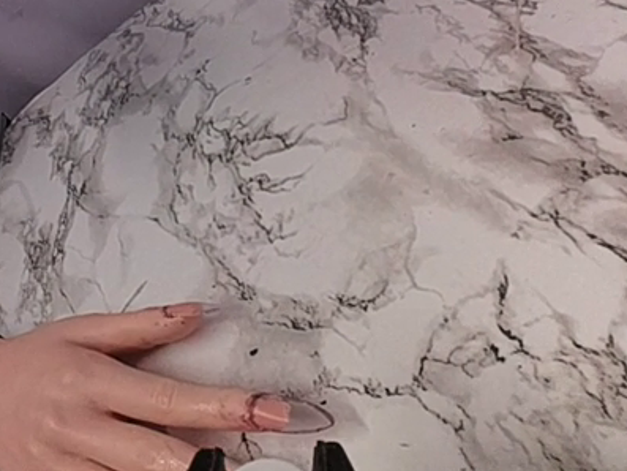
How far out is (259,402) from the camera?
158 millimetres

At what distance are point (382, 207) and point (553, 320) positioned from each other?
0.081 m

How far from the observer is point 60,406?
0.180 m

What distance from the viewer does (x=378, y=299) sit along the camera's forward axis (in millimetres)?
183

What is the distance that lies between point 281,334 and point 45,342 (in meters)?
0.102

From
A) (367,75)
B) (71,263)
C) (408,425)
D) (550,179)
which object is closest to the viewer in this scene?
(408,425)

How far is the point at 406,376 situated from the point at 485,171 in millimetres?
80

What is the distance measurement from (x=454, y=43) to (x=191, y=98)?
0.574 ft

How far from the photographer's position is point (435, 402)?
15.2 cm

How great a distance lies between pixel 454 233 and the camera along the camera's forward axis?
0.603ft

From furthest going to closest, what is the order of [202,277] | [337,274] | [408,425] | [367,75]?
1. [367,75]
2. [202,277]
3. [337,274]
4. [408,425]

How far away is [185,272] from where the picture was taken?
0.785 feet

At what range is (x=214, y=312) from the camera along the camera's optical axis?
0.709ft

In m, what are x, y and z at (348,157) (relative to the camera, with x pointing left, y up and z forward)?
(-0.015, 0.033, 0.232)

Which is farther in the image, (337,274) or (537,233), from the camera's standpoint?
(337,274)

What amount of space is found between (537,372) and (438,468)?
3.8cm

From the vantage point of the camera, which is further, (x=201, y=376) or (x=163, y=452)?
(x=201, y=376)

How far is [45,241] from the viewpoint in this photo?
328mm

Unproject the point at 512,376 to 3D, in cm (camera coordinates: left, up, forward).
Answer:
(-5.7, -4.0, 14.5)

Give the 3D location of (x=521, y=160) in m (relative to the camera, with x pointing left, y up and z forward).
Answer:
(-0.076, 0.026, 0.186)

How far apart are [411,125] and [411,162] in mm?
22

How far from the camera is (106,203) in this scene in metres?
0.312

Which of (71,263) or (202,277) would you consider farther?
(71,263)
